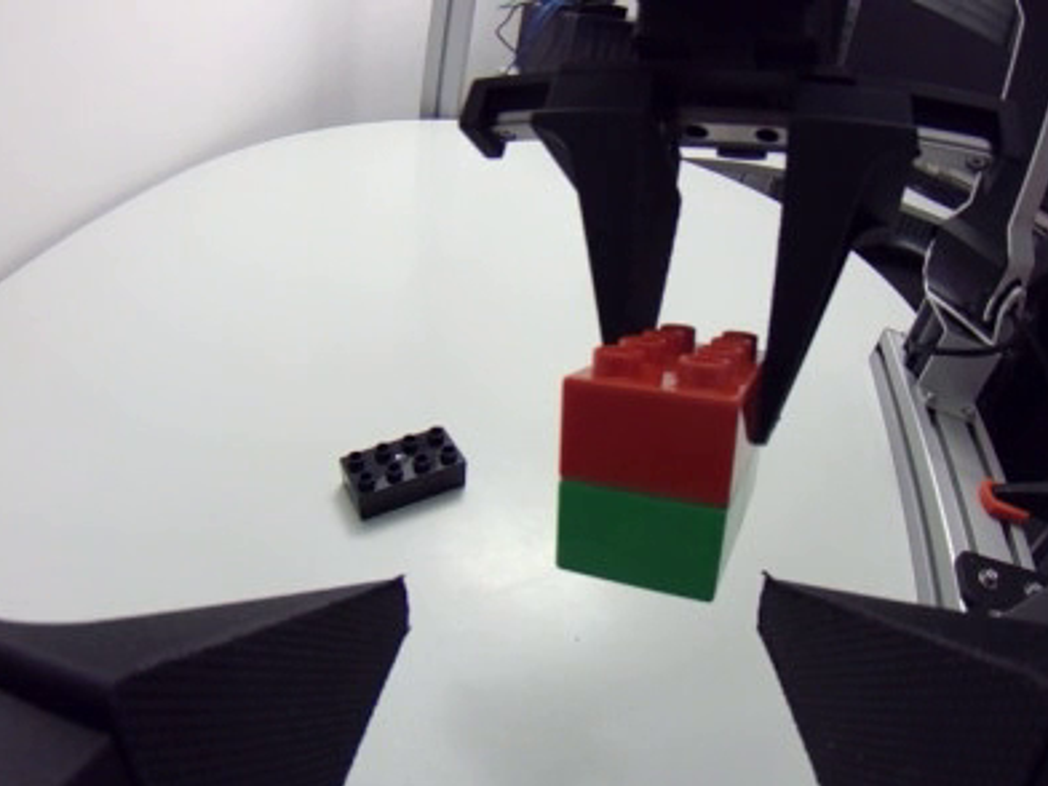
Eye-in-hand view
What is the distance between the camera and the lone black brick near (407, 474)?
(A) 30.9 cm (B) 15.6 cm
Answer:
A
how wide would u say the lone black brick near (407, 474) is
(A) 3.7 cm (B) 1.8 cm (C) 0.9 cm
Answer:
A
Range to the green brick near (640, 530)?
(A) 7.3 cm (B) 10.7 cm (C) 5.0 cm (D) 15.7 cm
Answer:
B
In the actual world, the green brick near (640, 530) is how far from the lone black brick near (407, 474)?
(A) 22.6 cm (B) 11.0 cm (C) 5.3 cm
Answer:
A
